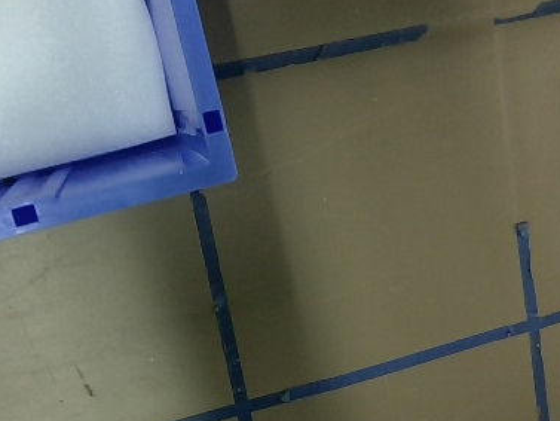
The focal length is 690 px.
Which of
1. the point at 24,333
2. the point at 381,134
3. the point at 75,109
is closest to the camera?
the point at 75,109

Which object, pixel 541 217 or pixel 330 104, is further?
pixel 541 217

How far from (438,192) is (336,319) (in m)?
0.121

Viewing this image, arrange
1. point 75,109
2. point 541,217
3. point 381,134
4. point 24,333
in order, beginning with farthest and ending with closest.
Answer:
1. point 541,217
2. point 381,134
3. point 24,333
4. point 75,109

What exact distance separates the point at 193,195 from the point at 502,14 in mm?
259

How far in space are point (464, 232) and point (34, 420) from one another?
0.341 meters

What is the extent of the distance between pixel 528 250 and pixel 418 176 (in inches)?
4.41

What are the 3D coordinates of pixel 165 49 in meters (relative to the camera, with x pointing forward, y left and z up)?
(0.396, 0.066, 0.092)

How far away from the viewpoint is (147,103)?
16.66 inches

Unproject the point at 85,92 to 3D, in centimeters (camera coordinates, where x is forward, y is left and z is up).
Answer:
(41.3, 11.7, 7.1)

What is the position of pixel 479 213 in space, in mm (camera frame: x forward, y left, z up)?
(526, -151, -2)

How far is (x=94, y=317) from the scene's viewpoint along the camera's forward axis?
47.2 cm

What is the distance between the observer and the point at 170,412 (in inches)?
19.50

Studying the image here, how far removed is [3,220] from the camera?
315 mm

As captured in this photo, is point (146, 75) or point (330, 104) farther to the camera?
point (330, 104)

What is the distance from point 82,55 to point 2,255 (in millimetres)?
145

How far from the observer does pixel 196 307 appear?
0.488m

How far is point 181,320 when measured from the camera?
48.7 cm

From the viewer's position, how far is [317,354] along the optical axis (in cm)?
51.4

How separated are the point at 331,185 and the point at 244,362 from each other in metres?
0.144

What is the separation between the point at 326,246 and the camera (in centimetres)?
50.3

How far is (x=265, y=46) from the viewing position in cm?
46.9

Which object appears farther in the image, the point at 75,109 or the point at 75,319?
the point at 75,319
